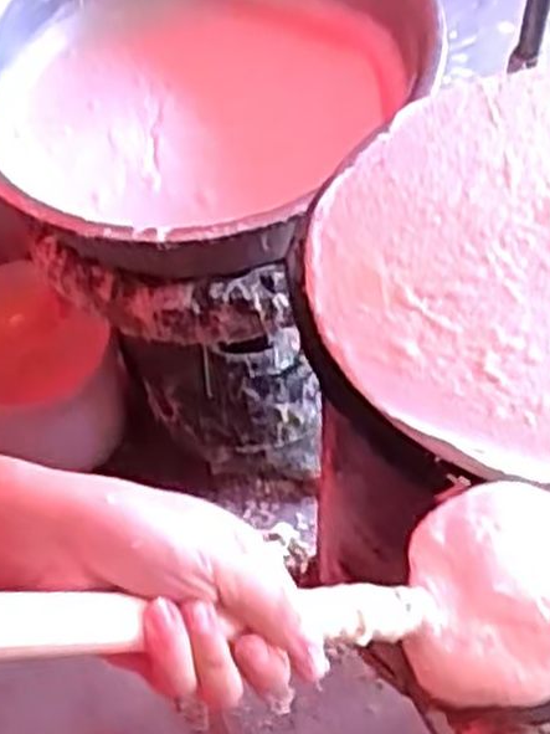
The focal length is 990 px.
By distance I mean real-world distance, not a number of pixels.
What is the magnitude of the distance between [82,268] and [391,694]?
2.387 ft

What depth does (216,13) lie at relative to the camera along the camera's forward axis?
1.270 meters

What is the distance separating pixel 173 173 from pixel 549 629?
0.810 meters

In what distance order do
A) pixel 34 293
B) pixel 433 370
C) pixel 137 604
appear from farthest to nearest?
pixel 34 293 → pixel 433 370 → pixel 137 604

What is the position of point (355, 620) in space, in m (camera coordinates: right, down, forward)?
(0.033, 0.106, 0.415)

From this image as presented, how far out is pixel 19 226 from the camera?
1.852 meters

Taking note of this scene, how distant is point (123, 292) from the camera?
1.082m

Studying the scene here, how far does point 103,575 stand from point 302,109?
1072 millimetres

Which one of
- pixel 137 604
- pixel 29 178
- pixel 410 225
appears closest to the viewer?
pixel 137 604

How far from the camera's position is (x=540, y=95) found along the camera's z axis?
82.7 centimetres

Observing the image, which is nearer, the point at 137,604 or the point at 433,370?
the point at 137,604

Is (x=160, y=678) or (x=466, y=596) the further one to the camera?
(x=466, y=596)

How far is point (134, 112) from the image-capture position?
3.970ft

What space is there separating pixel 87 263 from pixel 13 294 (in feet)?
1.458

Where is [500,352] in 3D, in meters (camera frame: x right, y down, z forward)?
(0.149, -0.010, 0.667)

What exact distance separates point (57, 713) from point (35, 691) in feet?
0.157

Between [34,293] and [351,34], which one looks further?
[34,293]

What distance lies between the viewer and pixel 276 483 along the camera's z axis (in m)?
1.581

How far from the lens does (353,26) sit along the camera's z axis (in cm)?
124.3

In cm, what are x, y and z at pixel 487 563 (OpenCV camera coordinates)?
(9.7, 9.0, 46.0)

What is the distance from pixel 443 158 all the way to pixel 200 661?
53.3 cm

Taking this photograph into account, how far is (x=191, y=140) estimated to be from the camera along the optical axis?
3.782 feet

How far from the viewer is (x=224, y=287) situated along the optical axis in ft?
3.483
